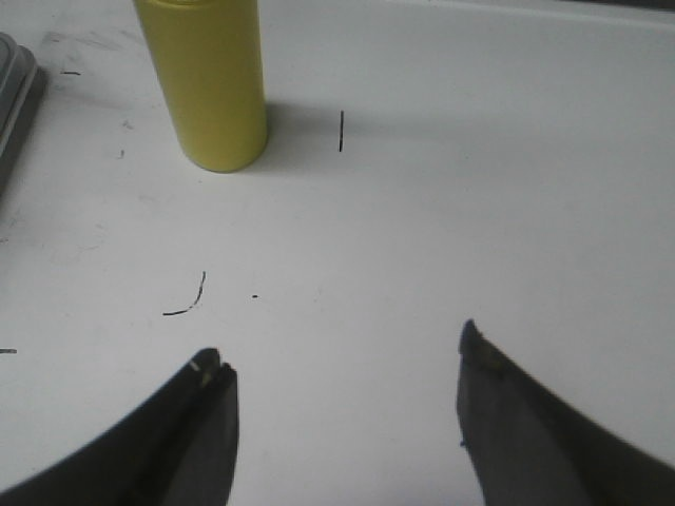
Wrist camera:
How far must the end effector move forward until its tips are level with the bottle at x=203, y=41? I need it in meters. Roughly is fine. About 0.18 m.
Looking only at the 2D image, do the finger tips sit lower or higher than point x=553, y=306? Lower.
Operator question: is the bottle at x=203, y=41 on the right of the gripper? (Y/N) N
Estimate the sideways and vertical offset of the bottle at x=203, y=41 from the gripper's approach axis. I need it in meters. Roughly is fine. Left: 0.07 m and up: 0.07 m.
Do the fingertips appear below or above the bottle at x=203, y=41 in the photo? Below.
